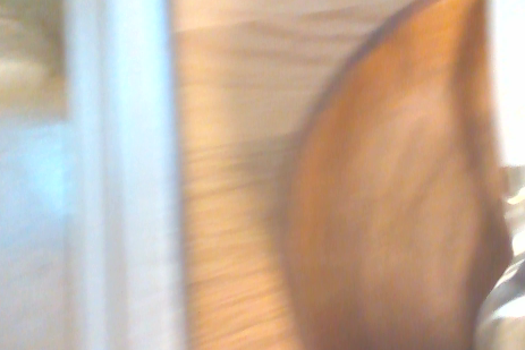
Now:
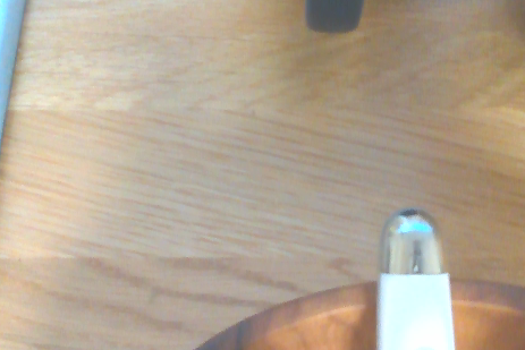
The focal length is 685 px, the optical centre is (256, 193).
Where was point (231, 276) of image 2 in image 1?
[353, 21]
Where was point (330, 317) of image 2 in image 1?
[450, 2]
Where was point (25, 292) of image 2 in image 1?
[207, 52]
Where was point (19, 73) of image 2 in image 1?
out of view
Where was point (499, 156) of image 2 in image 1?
out of view
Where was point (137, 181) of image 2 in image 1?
out of view
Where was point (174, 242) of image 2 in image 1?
[306, 3]
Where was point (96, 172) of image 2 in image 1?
out of view
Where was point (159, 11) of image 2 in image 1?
out of view
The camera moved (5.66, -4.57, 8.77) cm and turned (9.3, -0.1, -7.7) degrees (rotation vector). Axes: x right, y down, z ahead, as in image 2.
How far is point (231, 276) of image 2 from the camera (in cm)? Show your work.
Same point in image 1: (353, 21)
Lens distortion: small
Without the rotation = (353, 21) rotated by (-9.3, 0.1, 7.7) degrees = (366, 149)
Shift in x = 366 - 231 = 135 px
Pixels from centre = 366 - 256 = 110 px
Depth = (focal length * move right - pixels from centre * move ahead) / shift = (685 * 5.66 - 110 * 8.77) / 135 = (3877.1 - 964.7) / 135 = 2912.4 / 135 = 21.6 cm
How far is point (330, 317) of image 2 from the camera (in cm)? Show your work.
Same point in image 1: (450, 2)
Lens distortion: small
Without the rotation = (450, 2) rotated by (-9.3, 0.1, 7.7) degrees = (462, 144)
Shift in y = 144 - 317 = -173 px
Pixels from centre = 144 - 193 = -49 px
Depth = (focal length * move down - pixels from centre * move ahead) / shift = (685 * (-4.57) - (-49) * 8.77) / (-173) = (-3130.45 - (-429.73)) / (-173) = -2700.72 / (-173) = 15.6 cm
